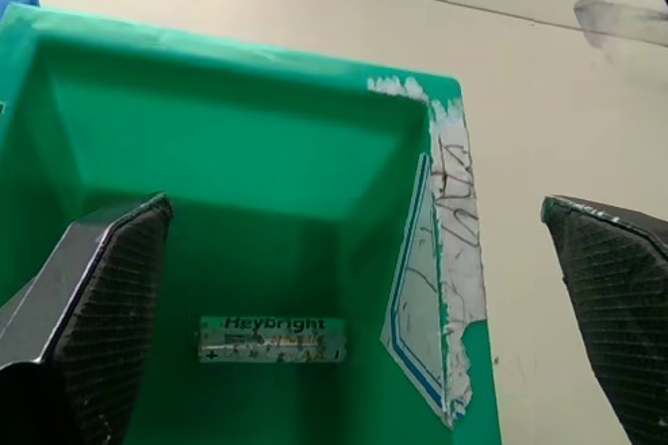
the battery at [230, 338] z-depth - 17 centimetres
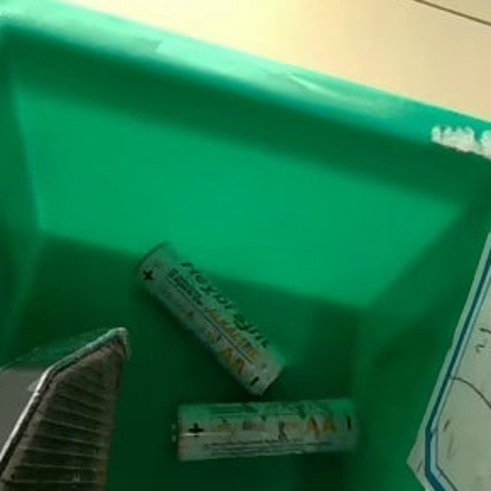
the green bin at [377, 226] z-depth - 17 centimetres
